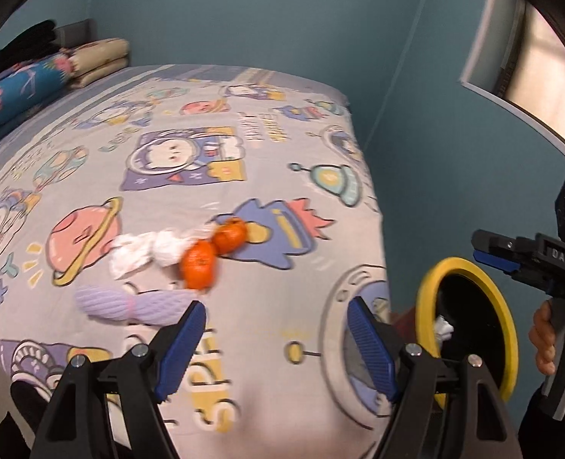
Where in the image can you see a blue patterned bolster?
(21, 94)

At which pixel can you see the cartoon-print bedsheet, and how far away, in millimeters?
(276, 117), 673 millimeters

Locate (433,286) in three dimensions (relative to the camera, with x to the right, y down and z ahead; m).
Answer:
(0.204, 0.072, 0.260)

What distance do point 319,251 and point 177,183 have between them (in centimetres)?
27.8

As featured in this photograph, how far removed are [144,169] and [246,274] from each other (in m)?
0.315

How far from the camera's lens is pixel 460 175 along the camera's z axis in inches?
23.74

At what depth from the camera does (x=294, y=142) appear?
1.880 feet

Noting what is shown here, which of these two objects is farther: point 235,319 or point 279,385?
point 235,319

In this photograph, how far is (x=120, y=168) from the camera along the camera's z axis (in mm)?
399

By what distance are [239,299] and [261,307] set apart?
0.028 metres

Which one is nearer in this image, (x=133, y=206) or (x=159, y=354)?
(x=159, y=354)

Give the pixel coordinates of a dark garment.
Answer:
(21, 49)

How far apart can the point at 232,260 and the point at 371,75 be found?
5.333ft

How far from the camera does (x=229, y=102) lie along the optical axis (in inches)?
28.30

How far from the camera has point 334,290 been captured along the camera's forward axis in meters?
0.304

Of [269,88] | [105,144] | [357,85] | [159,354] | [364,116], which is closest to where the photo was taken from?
[159,354]

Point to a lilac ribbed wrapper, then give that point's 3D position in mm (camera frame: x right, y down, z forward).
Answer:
(131, 302), at (-162, 76, 205)

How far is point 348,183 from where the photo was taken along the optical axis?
0.502 m

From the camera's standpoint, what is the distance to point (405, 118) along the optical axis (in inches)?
42.03

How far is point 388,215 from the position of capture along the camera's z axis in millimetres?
1090

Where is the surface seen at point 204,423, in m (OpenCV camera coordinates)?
(-0.076, 0.187, 0.160)
